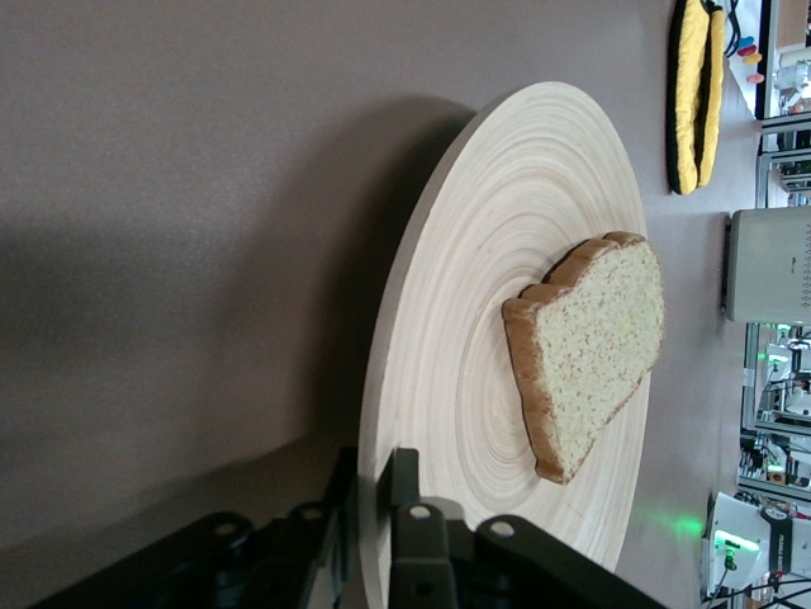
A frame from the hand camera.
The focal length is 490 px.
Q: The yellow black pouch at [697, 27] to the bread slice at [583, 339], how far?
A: about 20.8 inches
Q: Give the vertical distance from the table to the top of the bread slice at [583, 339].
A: about 2.3 inches
